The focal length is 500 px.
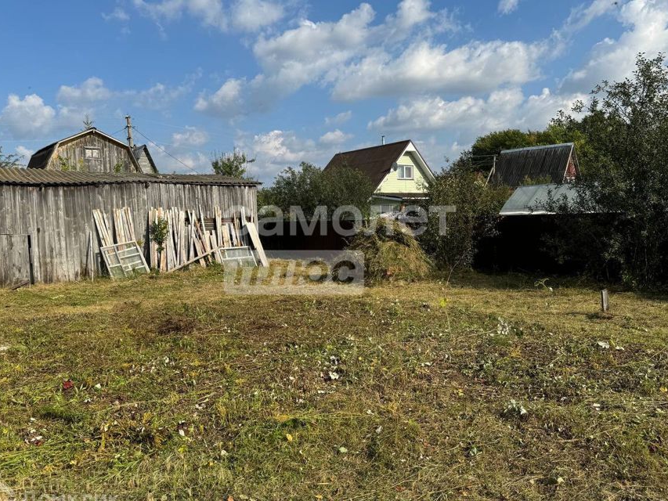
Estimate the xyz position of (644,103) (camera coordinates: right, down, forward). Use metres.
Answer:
(5.70, -2.69, 9.12)

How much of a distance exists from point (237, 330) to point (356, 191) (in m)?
13.3

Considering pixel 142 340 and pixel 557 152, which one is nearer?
pixel 142 340

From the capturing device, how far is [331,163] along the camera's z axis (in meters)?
32.2

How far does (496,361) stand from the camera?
16.1 feet

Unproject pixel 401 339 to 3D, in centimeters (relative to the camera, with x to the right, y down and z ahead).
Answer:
(79, 104, 581)

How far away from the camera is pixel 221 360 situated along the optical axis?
5.05 m

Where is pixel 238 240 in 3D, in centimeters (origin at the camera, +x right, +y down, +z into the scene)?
(-267, -27, 1387)

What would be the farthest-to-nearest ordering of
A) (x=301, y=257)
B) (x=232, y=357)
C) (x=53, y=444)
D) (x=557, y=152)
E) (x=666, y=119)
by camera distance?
(x=557, y=152) > (x=301, y=257) > (x=666, y=119) > (x=232, y=357) > (x=53, y=444)

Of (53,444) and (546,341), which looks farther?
(546,341)

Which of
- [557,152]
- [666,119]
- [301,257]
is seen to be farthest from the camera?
[557,152]

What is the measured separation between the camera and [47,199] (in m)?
10.8

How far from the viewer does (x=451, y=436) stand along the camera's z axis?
3434 mm

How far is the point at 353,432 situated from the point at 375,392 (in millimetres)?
741

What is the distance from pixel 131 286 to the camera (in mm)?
10411

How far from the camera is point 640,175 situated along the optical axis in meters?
9.12

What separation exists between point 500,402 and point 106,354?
13.1 feet

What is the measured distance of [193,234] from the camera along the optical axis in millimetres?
13068

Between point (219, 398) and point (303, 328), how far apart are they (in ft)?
7.75

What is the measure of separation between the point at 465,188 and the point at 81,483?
425 inches

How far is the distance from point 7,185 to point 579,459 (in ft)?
37.0

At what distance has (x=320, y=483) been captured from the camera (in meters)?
2.93
